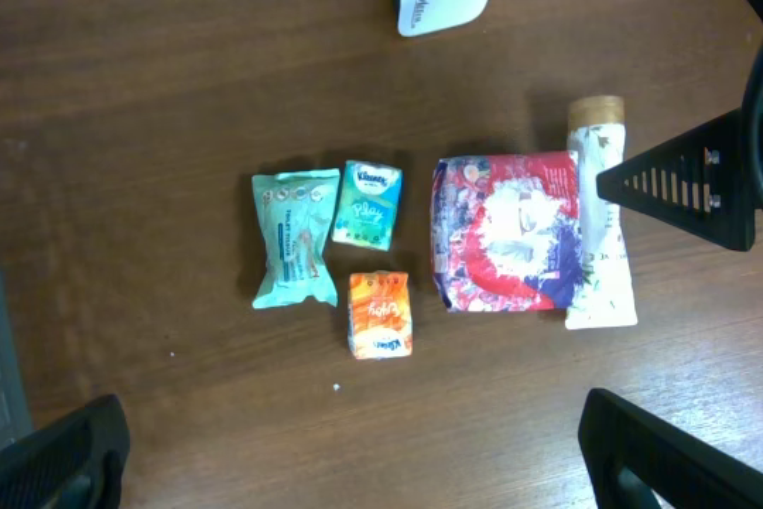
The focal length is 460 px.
To get to the teal box at column 373, row 181, what vertical direction in the photo does the orange packet at column 379, row 294 need to move in?
Up
Toward the teal box at column 373, row 181, how far does the pale green packet at column 294, row 195 need to go in each camera direction: left/right, up/down, forward/back?
Right: 6.9 cm, then up: 1.5 cm, then forward: 2.0 cm
State whether the orange packet at column 379, row 294 appears to the right or left of the fingertips in the image.
Right
